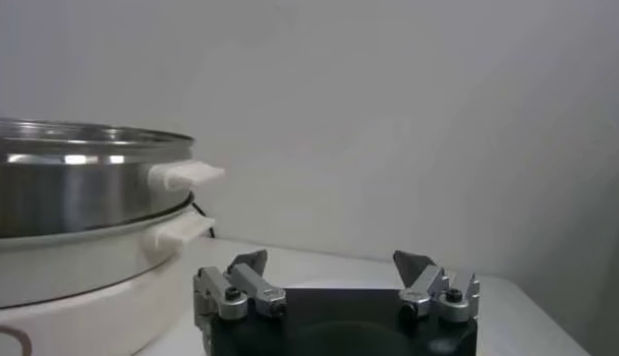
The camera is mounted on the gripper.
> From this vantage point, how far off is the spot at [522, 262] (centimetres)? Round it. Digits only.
61
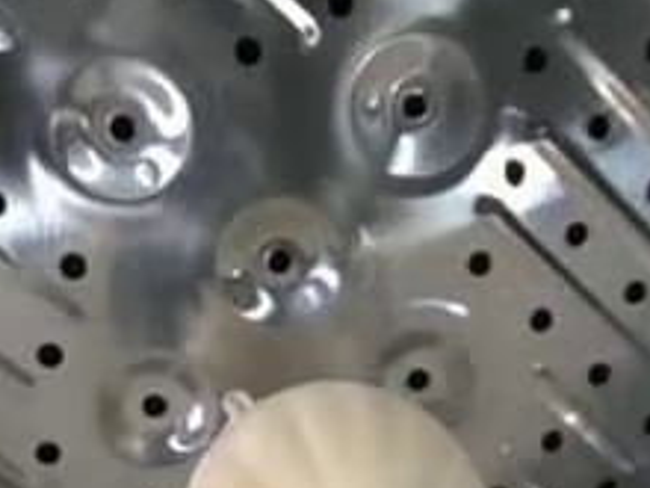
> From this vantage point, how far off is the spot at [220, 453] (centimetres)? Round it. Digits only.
25
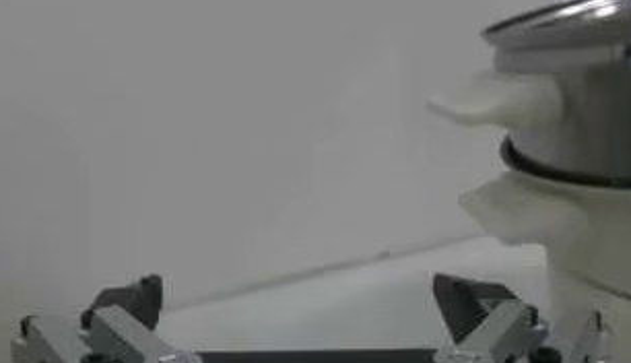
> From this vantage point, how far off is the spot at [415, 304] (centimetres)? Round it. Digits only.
61
